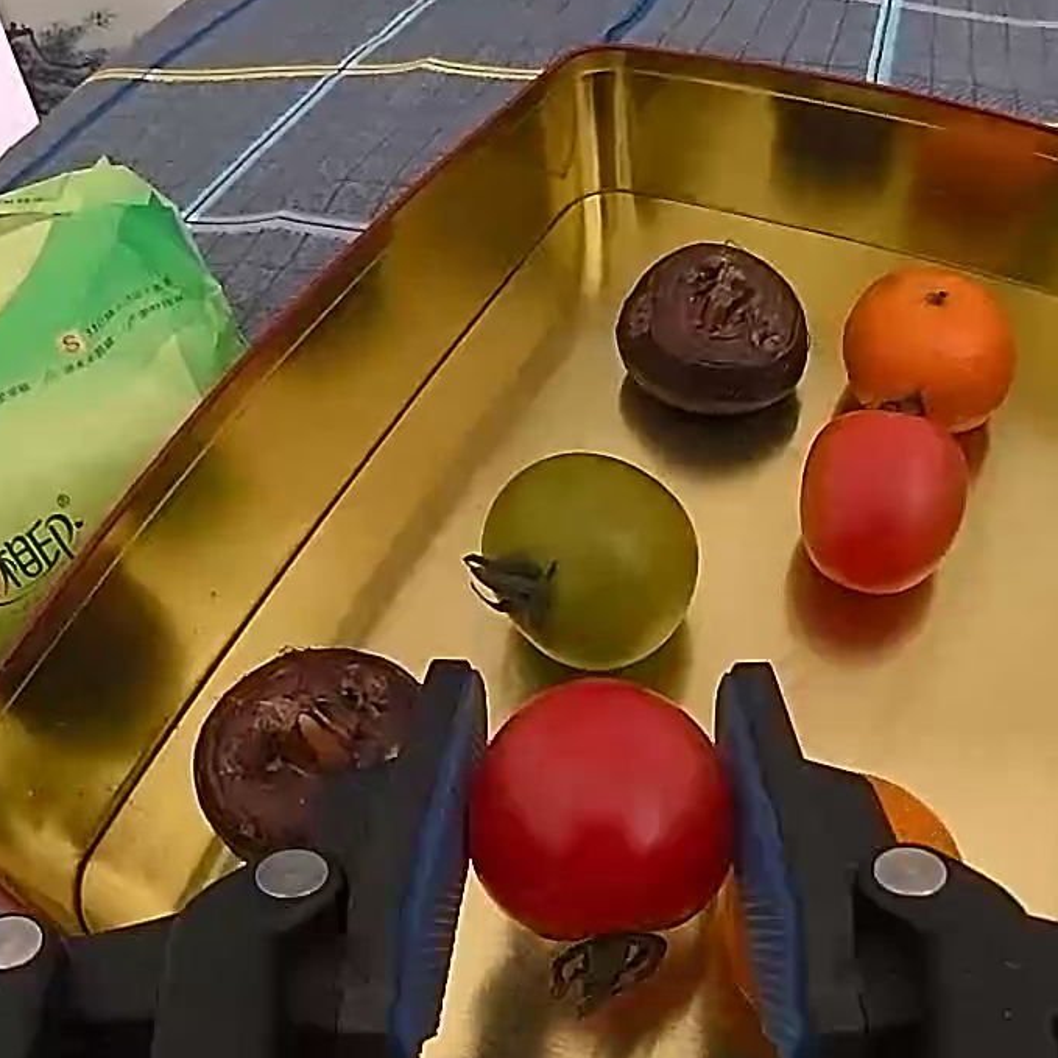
Operator: Suppose the wrist-camera picture is spun 180 degrees. Of the green tomato near (592, 558) or the dark brown fruit near (714, 326), which ends up closer to the image's top?
A. the dark brown fruit
B. the green tomato
Robot: B
Operator: If the photo is cropped starting at the upper edge, would the green tomato near (592, 558) be removed before the red tomato near (600, 807)?
A. yes
B. no
Robot: A
Operator: In an unaltered print of this photo, which half, left or right, should you tell a friend to check for the dark brown fruit near (714, 326)?
A. right
B. left
Robot: A
Operator: Suppose the red tomato near (600, 807) and the green tomato near (592, 558) traded spots. Would the red tomato near (600, 807) then be farther from the camera than the green tomato near (592, 558)?
A. no
B. yes
Robot: B
Operator: Consider two claims. First: the red tomato near (600, 807) is farther from the lens than the dark brown fruit near (714, 326). Second: the dark brown fruit near (714, 326) is farther from the lens than the red tomato near (600, 807). Which one is correct, the second claim or the first claim?
A. the second claim
B. the first claim
Robot: A
